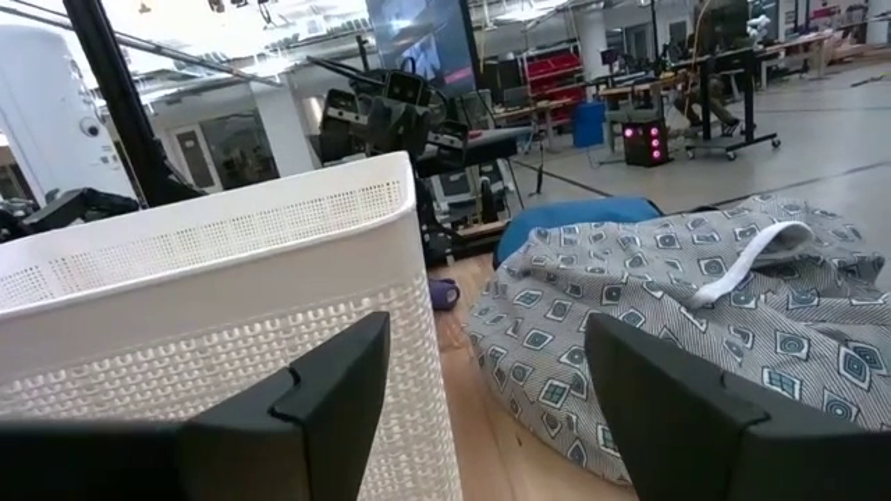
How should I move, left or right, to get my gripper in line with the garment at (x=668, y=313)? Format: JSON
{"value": "right"}
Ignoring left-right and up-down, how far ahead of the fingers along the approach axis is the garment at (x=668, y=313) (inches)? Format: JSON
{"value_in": 6.3}
